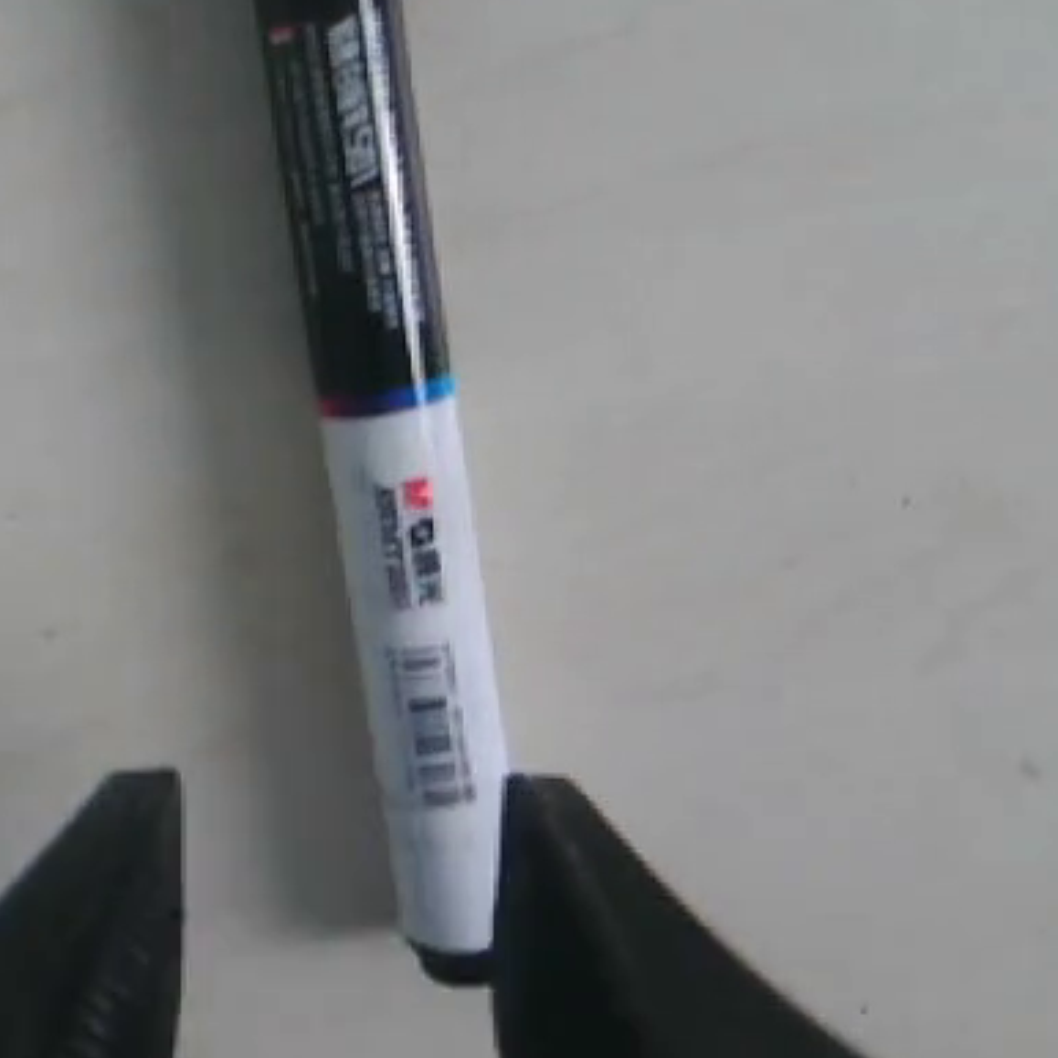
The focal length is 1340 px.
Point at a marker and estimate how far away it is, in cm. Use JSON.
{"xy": [409, 563], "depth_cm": 14.6}
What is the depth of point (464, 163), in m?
0.145
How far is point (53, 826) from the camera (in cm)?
16.4
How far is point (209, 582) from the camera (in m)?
0.157
